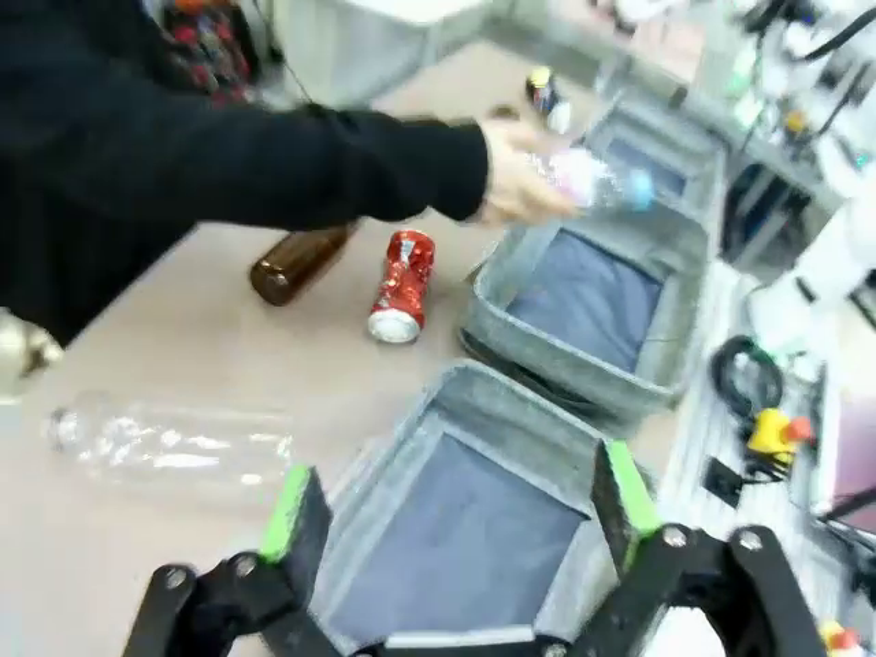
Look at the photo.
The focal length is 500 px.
> camera to the red can at (397,320) distance pls
[metres] Roughly is fine. Reply in plain English.
The image puts the red can at (397,320) at a depth of 0.47 meters.
> Estimate the distance from the camera to the brown bottle at (299,256). [metres] Roughly is fine. Reply in plain English.
The camera is separated from the brown bottle at (299,256) by 0.48 meters.
> Not the length, the width: how wide is the red can at (397,320), in metres? Roughly is fine. Reply in plain English.
The red can at (397,320) is approximately 0.05 meters in width.
